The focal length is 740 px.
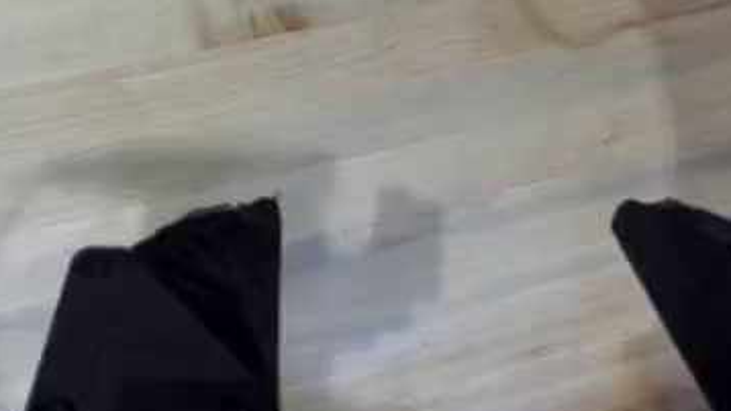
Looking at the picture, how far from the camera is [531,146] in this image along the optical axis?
53.6 cm

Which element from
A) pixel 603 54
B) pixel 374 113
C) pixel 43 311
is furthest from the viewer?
pixel 603 54

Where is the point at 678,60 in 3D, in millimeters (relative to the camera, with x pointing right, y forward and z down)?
(225, 563, -106)

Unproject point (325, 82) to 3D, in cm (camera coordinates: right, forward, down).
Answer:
(-2.7, 50.0, -8.3)

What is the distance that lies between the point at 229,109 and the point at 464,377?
0.792 ft

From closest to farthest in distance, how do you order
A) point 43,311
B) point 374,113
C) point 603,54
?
point 43,311 < point 374,113 < point 603,54

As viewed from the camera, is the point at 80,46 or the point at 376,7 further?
the point at 376,7

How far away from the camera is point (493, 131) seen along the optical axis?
52.9cm

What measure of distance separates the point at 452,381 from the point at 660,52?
10.97 inches

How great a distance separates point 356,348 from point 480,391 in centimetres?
9.2

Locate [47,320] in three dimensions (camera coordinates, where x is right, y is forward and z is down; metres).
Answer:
(-0.202, 0.459, 0.073)

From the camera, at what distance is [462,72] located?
523mm

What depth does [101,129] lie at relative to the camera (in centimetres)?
46.4

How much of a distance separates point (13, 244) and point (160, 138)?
0.114 meters

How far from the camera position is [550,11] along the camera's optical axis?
53.9cm

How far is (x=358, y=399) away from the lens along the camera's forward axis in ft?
1.664

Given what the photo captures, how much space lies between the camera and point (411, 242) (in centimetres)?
51.5

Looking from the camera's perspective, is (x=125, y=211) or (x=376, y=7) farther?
(x=376, y=7)

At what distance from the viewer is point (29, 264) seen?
0.454 meters

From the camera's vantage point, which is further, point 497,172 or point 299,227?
point 497,172

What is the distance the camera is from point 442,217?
0.520 metres

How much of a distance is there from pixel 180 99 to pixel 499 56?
0.223m

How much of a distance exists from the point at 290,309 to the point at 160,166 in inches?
5.03
